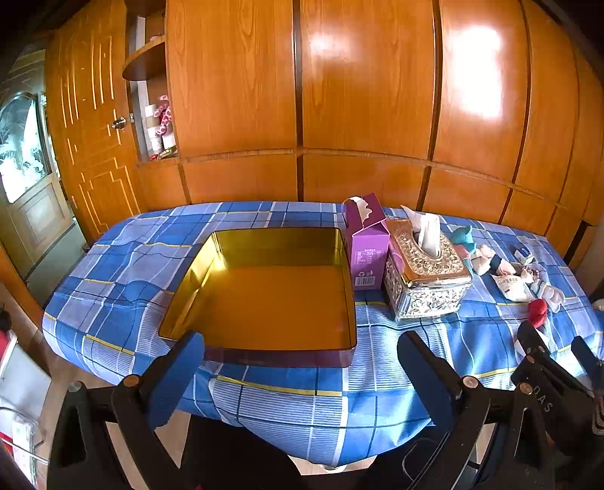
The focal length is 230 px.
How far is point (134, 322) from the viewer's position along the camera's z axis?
0.341m

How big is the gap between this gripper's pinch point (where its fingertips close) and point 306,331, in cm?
22.5

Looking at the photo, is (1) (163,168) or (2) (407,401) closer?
(2) (407,401)

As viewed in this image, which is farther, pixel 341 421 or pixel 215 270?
pixel 215 270

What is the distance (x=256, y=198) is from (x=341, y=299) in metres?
0.460

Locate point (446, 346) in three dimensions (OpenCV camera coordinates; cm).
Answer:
(22.6, 12.9, 29.2)

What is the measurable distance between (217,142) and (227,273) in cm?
41.1

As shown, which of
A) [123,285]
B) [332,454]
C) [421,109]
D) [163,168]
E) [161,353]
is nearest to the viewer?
[332,454]

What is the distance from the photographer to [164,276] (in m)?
0.440

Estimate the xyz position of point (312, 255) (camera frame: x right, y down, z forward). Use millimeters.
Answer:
(24, -15, 482)

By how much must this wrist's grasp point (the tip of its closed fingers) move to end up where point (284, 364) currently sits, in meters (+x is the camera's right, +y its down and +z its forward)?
(-0.021, 0.099, 0.155)

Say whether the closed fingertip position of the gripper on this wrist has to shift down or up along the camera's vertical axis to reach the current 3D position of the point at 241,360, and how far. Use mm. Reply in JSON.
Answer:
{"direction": "down", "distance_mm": 96}

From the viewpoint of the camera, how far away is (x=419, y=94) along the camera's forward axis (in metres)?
0.438

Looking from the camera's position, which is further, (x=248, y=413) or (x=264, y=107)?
(x=264, y=107)

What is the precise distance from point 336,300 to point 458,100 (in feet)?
2.144

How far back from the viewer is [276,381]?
0.902 ft

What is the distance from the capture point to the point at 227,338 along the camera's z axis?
335 mm

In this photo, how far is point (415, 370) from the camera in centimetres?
8.6

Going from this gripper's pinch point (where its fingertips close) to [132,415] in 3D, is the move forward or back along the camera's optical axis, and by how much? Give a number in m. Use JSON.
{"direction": "back", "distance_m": 0.083}

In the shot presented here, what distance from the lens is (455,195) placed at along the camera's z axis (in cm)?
61.2

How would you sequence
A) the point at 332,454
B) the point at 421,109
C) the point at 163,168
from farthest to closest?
the point at 163,168 > the point at 421,109 > the point at 332,454

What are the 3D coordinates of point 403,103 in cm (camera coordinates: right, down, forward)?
(27.7, -42.8, 46.6)

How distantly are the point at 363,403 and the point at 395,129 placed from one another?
2.084 feet

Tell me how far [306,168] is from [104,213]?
1.478m

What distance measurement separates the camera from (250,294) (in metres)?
0.406

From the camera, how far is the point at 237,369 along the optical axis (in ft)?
0.942

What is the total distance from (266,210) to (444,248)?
472 mm
